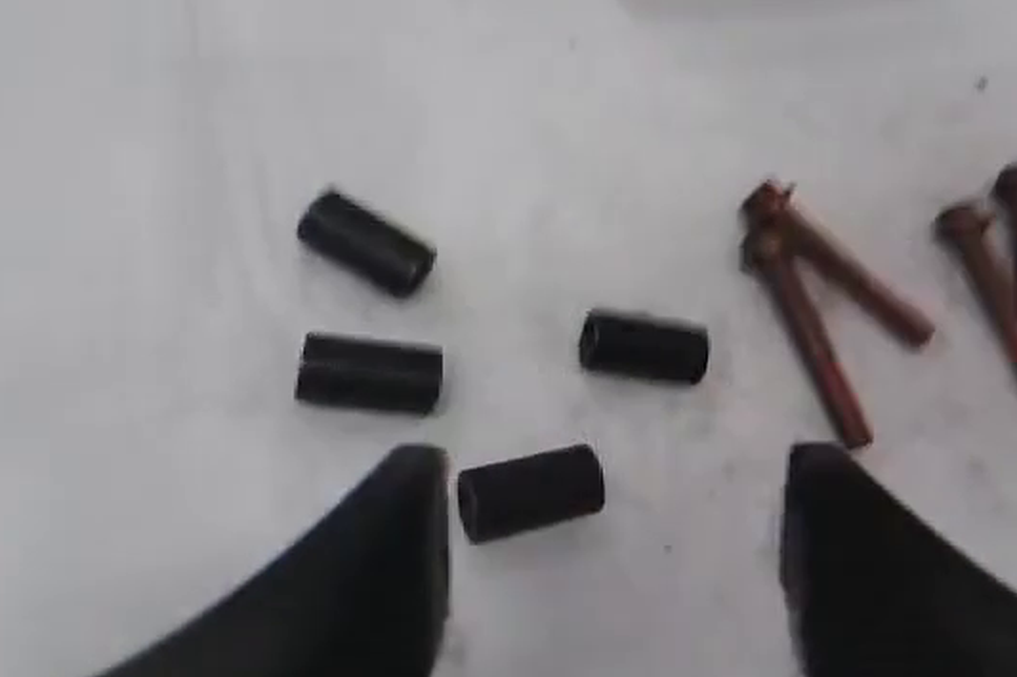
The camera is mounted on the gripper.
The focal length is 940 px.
Does the outermost sleeve surpass 3 centimetres in width? Return a boolean.
Answer:
false
Work out how long the outermost sleeve is. (in cm)
Answer:
Around 3.5 centimetres long.
From this vantage point, how far off is the outermost sleeve in cm?
Answer:
Roughly 22.6 centimetres.
